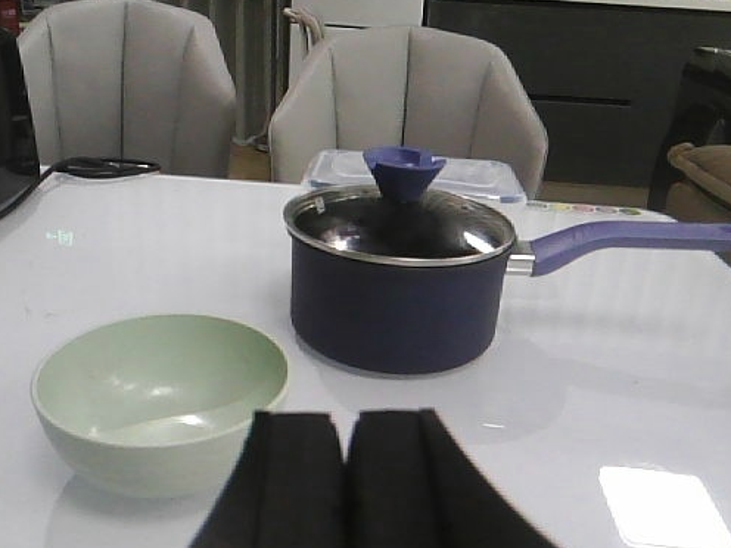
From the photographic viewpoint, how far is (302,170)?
129.2 cm

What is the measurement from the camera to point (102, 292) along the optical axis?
1.964 ft

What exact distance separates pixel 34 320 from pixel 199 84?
89.4cm

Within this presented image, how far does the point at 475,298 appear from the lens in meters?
0.501

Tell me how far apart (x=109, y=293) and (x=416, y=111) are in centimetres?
90.0

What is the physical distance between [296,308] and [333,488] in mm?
445

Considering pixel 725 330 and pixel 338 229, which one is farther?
pixel 725 330

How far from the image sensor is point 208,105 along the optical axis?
1346 millimetres

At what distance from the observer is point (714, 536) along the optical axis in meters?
0.392

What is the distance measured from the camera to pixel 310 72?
51.52 inches

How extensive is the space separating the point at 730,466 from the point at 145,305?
1.408ft

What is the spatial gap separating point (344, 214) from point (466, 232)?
0.292 feet

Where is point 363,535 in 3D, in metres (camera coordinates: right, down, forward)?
(0.000, 0.031, 0.087)

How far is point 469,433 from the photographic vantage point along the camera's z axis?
0.457 metres

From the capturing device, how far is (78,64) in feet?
4.482

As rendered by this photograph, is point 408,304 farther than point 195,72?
No

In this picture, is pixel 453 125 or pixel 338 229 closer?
pixel 338 229

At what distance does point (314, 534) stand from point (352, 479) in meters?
0.015

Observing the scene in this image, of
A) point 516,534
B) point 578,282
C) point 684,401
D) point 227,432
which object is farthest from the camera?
point 578,282

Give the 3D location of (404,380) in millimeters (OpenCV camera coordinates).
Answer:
(27, 74, 507)

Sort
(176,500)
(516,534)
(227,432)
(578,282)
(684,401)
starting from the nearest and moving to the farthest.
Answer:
(516,534)
(227,432)
(176,500)
(684,401)
(578,282)

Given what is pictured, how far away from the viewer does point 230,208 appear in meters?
0.817

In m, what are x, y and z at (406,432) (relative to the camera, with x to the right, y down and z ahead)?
(0.006, 0.023, 0.108)
